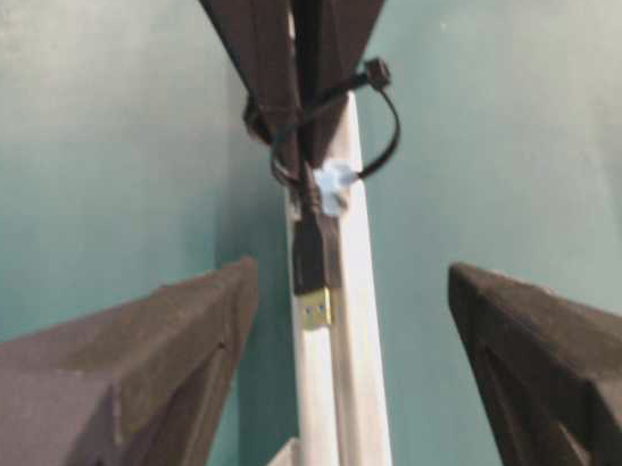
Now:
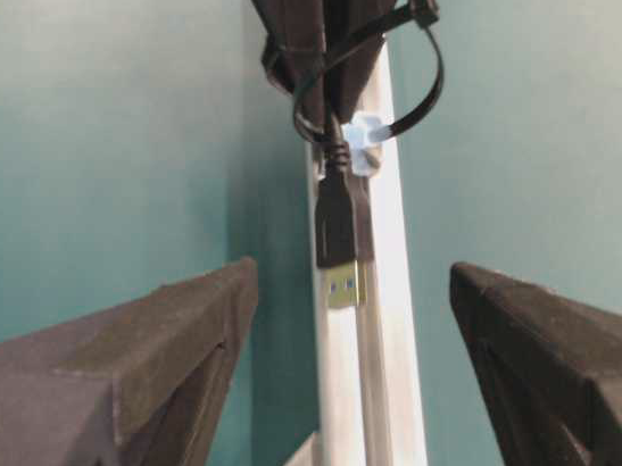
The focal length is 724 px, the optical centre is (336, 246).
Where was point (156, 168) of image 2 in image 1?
[151, 211]
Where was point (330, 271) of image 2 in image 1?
[305, 297]
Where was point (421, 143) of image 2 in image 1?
[385, 188]
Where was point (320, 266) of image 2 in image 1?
[296, 293]
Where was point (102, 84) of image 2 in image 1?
[103, 138]
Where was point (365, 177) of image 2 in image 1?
[335, 216]
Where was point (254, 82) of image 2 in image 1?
[237, 137]
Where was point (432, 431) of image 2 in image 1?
[398, 439]
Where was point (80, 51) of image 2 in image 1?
[82, 109]
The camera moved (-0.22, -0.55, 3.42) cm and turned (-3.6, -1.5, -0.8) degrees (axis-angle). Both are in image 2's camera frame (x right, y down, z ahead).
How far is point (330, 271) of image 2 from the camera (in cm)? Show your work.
In image 1: (305, 297)
Lens distortion: small
Corrected for the turn = (305, 297) rotated by (3.6, 1.5, 0.8) degrees = (324, 251)
Disparity in y = 251 - 271 = -20 px
Pixels from centre = 251 - 246 = 5 px
Depth = (focal length · move down - pixels from centre · move ahead) / disparity = (724 · (-0.55) - 5 · 3.42) / (-20) = (-398.2 - 17.1) / (-20) = -415.3 / (-20) = 20.8 cm
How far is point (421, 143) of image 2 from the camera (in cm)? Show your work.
In image 1: (385, 188)
Lens distortion: small
Corrected for the turn = (385, 188) rotated by (3.6, 1.5, 0.8) degrees = (406, 143)
Disparity in x = 406 - 421 = -15 px
Pixels from centre = 406 - 336 = 70 px
Depth = (focal length · move right - pixels from centre · move ahead) / disparity = (724 · (-0.22) - 70 · 3.42) / (-15) = (-159.28 - 239.4) / (-15) = -398.68 / (-15) = 26.6 cm
